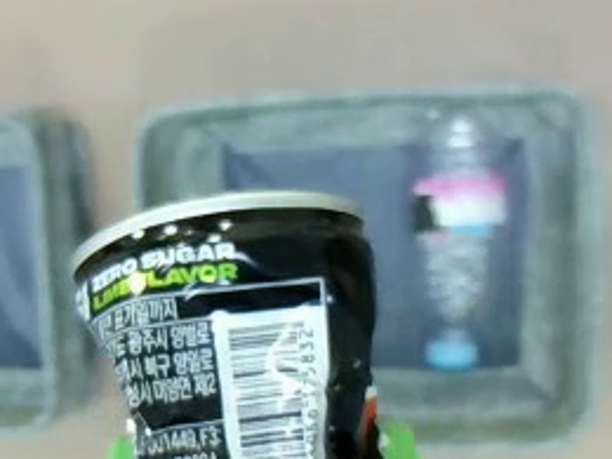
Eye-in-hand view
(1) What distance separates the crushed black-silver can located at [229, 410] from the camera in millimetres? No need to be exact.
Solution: 123 mm
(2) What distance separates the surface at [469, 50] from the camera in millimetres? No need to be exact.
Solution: 568 mm
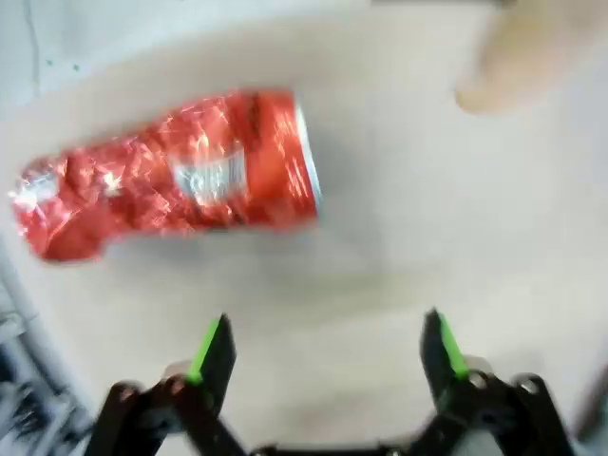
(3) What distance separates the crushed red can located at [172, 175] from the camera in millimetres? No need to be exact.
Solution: 113 mm
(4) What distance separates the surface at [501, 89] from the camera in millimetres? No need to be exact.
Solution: 139 mm
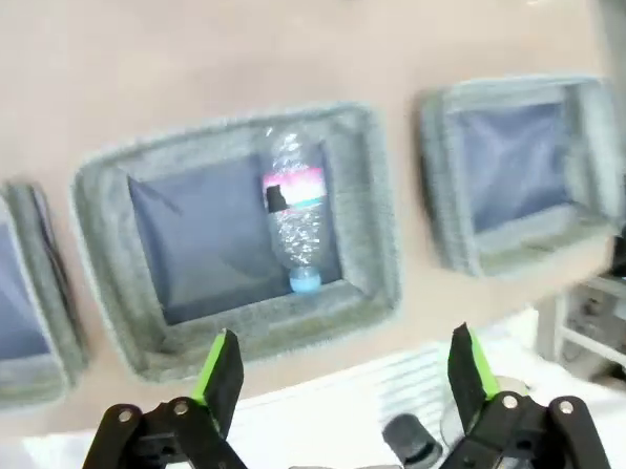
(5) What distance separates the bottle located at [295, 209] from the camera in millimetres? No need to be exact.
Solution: 355 mm
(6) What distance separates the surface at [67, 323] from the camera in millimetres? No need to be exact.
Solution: 336 mm
